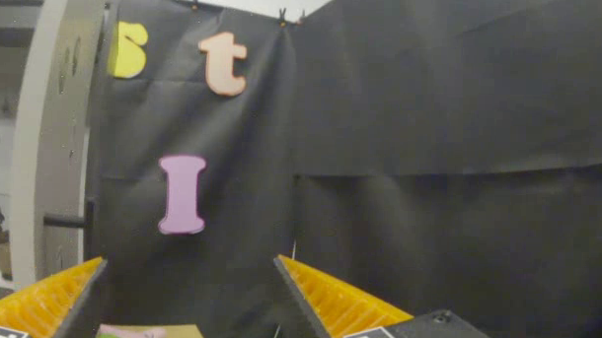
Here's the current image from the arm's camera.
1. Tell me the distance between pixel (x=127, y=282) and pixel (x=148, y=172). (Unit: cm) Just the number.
46.3
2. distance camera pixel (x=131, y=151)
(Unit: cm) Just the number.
92.2
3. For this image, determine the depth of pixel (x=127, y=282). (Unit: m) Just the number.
0.926
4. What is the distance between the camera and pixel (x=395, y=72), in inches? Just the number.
30.8
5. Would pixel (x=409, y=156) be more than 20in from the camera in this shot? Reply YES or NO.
YES
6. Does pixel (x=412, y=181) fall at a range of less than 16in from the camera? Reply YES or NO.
NO
